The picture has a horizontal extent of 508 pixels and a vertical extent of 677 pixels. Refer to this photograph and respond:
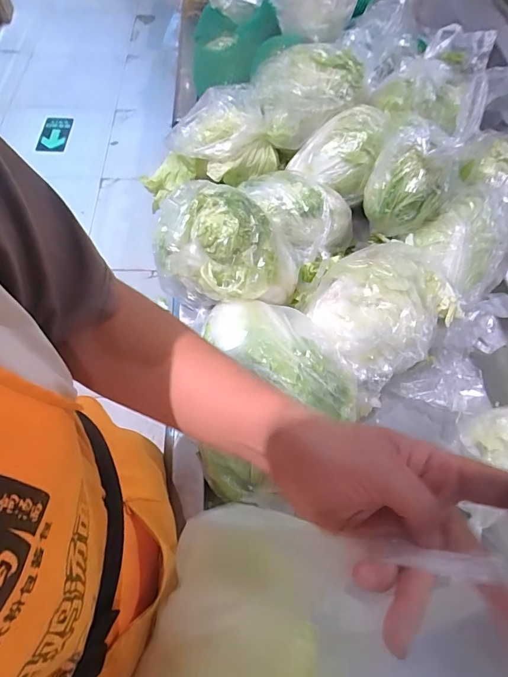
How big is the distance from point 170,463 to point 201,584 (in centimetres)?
22.2

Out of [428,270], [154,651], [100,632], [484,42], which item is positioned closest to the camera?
[100,632]

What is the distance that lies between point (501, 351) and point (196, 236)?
0.548 meters

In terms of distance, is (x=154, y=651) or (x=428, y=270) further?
(x=428, y=270)

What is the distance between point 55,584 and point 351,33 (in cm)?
132.3

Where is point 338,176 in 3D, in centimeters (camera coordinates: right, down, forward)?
(16.4, -31.3, 77.2)

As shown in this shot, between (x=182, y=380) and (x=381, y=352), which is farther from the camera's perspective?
(x=381, y=352)

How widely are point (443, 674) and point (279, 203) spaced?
67.1 centimetres

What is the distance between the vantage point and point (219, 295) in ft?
1.935

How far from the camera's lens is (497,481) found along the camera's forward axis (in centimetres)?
20.8

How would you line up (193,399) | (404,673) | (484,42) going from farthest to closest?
(484,42) > (404,673) > (193,399)

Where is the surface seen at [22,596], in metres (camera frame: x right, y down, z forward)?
(-0.116, 0.129, 0.200)

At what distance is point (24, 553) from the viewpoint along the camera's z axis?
194mm

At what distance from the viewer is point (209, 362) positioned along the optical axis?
0.903 feet

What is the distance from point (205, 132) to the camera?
0.803 m

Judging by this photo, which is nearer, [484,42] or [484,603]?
[484,603]

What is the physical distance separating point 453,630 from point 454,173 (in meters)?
0.611

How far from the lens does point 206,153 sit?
0.802m

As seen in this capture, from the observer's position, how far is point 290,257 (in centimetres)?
65.5

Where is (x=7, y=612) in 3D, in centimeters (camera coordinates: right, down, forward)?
(-12.0, 13.4, 19.4)

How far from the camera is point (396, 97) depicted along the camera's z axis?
76.7cm

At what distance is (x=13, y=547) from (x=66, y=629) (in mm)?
99

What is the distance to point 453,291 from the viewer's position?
595 millimetres
